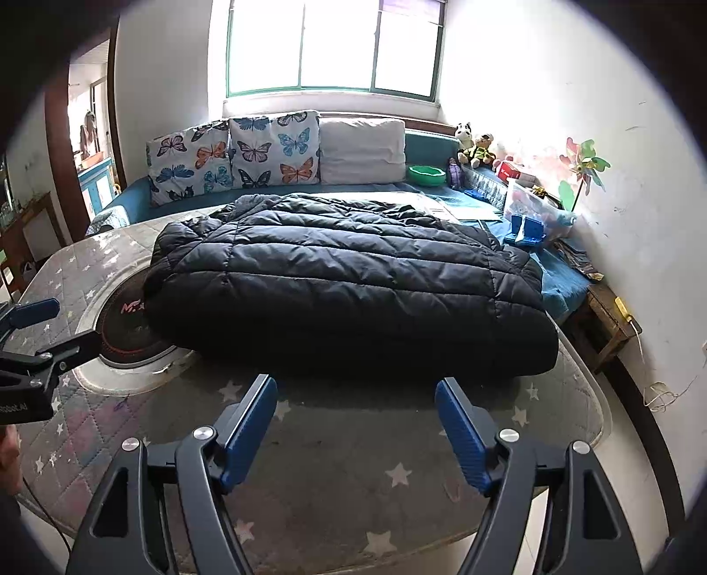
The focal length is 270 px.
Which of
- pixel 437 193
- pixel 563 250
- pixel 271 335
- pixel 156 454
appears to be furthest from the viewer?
pixel 437 193

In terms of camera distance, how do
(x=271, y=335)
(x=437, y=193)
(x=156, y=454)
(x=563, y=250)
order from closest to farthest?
(x=156, y=454) < (x=271, y=335) < (x=563, y=250) < (x=437, y=193)

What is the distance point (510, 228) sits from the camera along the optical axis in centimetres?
114.9

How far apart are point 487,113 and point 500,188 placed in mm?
676

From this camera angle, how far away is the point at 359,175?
1416mm

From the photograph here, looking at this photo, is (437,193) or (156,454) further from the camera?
(437,193)

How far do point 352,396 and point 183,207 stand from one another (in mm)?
1357

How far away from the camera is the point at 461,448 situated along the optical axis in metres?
0.084

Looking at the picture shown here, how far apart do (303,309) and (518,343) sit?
18.6 cm

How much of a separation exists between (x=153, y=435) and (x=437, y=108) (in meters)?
2.669

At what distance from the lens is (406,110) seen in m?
1.789

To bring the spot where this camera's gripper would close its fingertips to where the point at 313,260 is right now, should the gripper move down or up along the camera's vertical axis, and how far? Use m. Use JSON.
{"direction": "up", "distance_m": 0.073}

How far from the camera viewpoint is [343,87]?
5.353ft

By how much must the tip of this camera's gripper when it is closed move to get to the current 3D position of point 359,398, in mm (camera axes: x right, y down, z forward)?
(4, 48, 106)

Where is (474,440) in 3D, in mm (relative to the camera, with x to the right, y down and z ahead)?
(40, 45, 75)

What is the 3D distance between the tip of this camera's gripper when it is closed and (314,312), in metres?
0.081

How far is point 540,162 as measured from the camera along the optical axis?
3.565 feet

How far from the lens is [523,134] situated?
1.138 m

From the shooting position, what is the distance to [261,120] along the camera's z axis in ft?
3.693

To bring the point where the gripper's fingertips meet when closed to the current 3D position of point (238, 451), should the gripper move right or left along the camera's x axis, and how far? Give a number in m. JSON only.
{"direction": "left", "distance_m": 0.040}

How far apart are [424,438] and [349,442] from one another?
65mm

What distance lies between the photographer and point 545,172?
1.072 meters

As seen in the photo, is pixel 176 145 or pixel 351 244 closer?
pixel 351 244

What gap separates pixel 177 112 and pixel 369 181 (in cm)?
127.4

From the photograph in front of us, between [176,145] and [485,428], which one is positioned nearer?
[485,428]

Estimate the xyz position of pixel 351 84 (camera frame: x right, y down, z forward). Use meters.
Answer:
(-0.015, -1.778, 1.632)

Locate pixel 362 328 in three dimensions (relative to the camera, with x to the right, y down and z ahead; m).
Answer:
(0.006, 0.017, 0.201)
